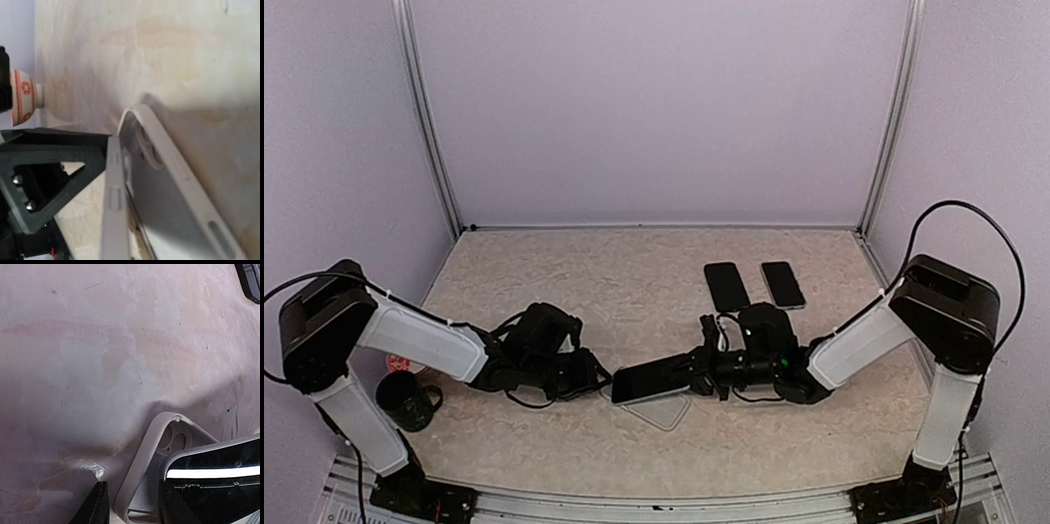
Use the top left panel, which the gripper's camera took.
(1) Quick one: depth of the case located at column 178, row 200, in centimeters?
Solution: 15.0cm
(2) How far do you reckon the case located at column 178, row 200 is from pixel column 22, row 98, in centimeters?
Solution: 39.9cm
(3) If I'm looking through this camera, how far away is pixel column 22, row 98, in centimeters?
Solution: 47.0cm
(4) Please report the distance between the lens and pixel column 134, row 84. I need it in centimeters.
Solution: 18.7cm
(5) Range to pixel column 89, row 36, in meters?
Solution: 0.260m
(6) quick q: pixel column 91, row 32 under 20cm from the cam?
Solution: nope
